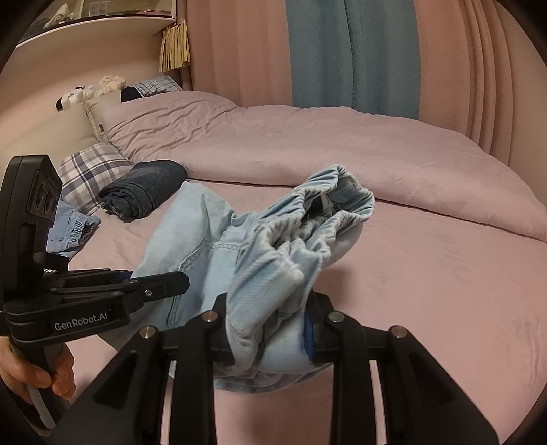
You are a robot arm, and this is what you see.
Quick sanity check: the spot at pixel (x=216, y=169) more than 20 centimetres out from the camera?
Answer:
yep
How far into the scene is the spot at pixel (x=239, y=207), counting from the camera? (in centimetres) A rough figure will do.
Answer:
approximately 44 centimetres
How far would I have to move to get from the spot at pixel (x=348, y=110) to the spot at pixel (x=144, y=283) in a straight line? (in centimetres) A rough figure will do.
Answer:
approximately 104 centimetres
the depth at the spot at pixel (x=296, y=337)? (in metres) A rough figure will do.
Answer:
approximately 0.08 metres
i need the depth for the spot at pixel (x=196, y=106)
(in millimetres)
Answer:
approximately 896 millimetres
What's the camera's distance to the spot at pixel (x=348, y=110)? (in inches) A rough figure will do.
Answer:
approximately 34 inches
